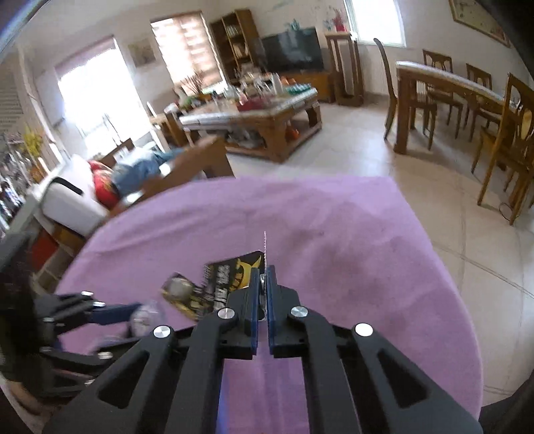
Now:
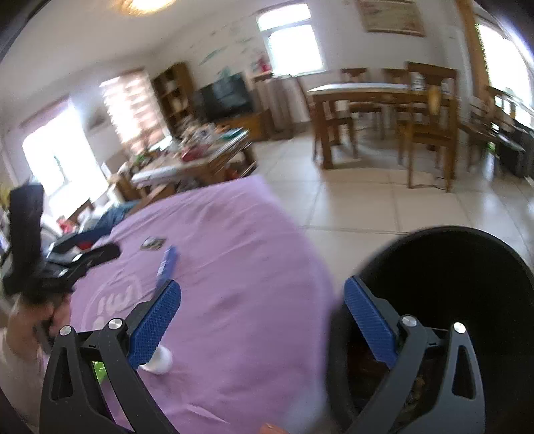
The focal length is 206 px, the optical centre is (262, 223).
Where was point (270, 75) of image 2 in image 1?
[347, 36]
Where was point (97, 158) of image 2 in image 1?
[141, 98]
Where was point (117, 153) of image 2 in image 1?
[166, 92]
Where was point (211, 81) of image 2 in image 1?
[277, 32]
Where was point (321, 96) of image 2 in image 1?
[412, 73]
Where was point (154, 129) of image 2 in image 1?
[209, 72]
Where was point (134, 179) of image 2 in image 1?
[181, 121]
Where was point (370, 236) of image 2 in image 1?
[434, 250]
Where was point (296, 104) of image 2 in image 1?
[370, 73]
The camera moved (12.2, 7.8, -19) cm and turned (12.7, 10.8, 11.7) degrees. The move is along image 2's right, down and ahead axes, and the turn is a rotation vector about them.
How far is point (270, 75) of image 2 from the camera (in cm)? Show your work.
Match in image 1: (347, 36)
Lens distortion: too large to triangulate
Estimated depth ≈ 234.6 cm
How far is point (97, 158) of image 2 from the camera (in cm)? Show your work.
Match in image 1: (141, 98)
Lens distortion: too large to triangulate
Estimated depth ≈ 252.5 cm
